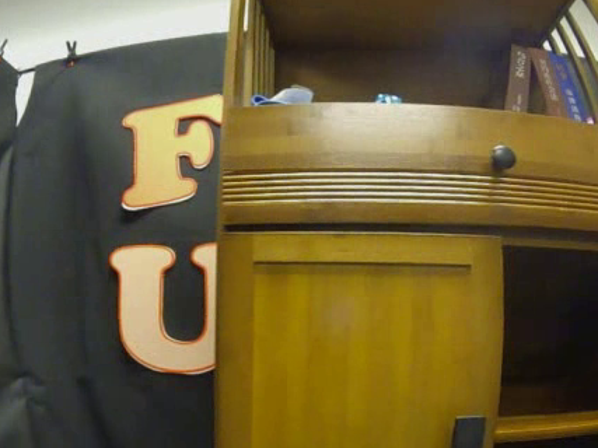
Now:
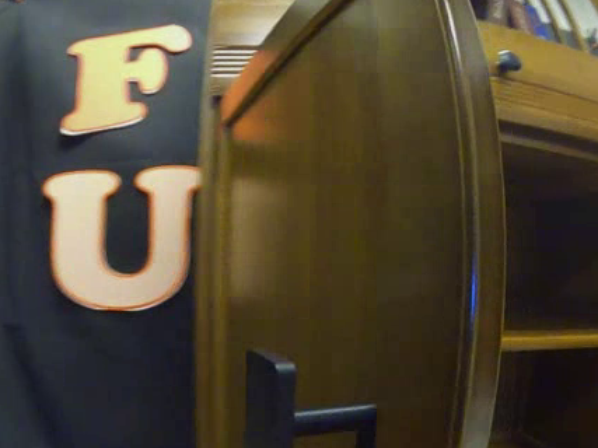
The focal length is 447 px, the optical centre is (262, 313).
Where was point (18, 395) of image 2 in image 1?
[89, 440]
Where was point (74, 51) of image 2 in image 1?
[128, 122]
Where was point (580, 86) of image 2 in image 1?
[586, 168]
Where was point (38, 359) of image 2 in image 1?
[107, 410]
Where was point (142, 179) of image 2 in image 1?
[196, 255]
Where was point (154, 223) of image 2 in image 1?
[207, 296]
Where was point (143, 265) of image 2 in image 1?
[198, 334]
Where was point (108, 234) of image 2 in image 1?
[166, 305]
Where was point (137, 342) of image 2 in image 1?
[195, 400]
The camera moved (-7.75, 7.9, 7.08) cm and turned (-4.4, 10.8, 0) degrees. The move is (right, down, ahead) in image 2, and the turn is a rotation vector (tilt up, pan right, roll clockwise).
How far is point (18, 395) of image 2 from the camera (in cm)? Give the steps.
Match in image 1: (89, 440)
Lens distortion: too large to triangulate
Estimated depth ≈ 88.1 cm
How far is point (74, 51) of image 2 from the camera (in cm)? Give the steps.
Match in image 1: (128, 122)
Lens distortion: too large to triangulate
Estimated depth ≈ 82.6 cm
